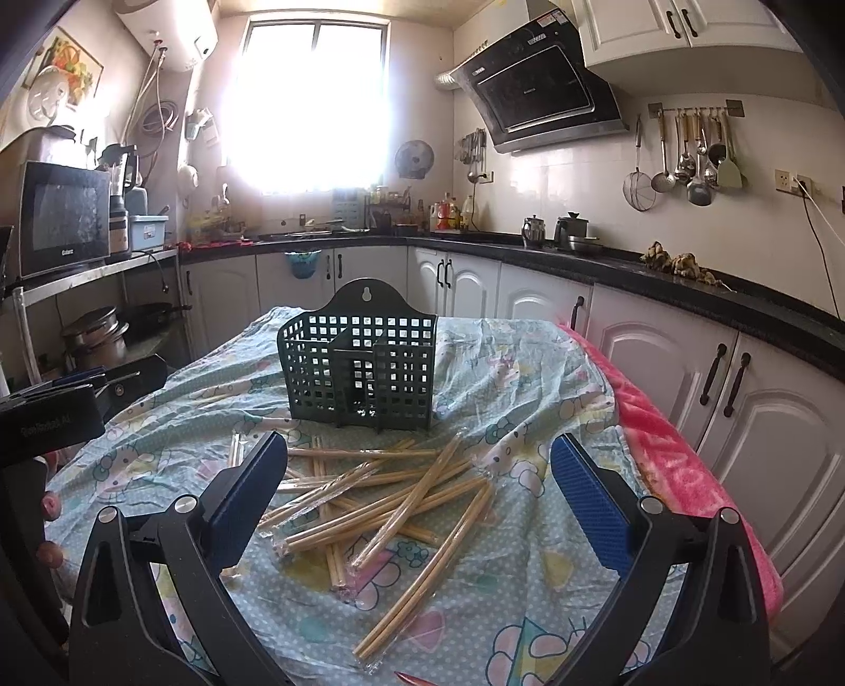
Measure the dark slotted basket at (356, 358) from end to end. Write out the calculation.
Actual span ~ 17.3 cm
Endpoints: (351, 423), (360, 279)
Apparent span = sqrt((360 - 351)**2 + (423 - 279)**2) = 144 px
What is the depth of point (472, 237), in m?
1.34
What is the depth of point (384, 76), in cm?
179.7
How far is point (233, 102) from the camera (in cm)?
144.6
